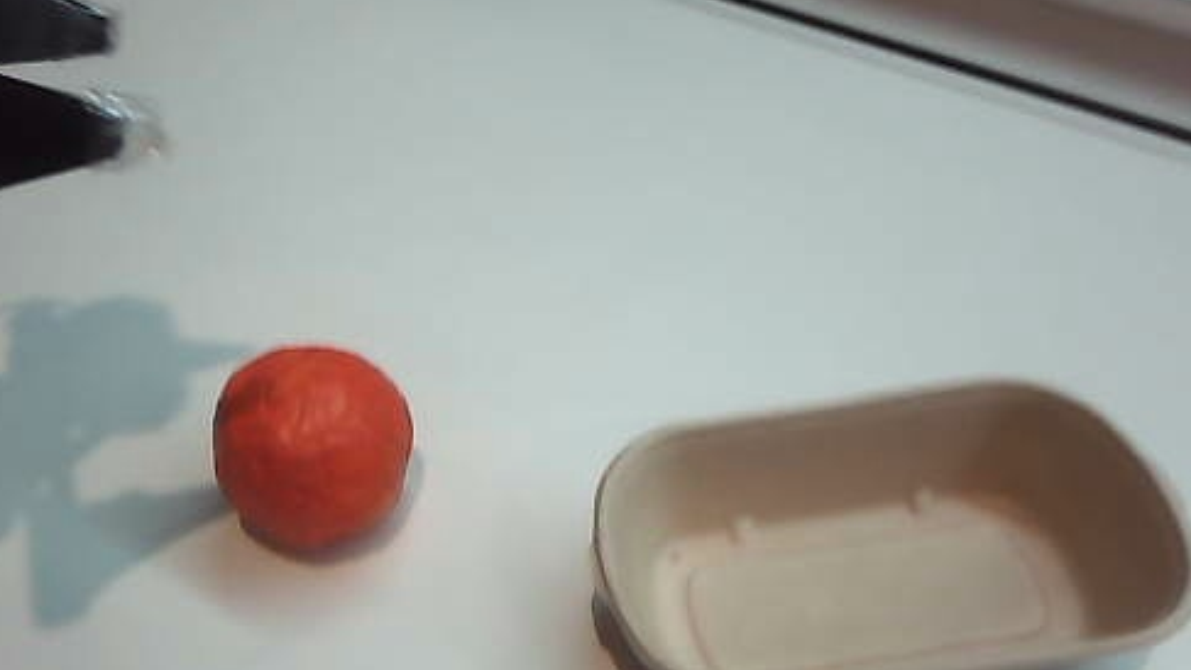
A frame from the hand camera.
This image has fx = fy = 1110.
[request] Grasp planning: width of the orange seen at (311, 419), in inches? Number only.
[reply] 2.7
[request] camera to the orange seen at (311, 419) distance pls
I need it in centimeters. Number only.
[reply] 38.6
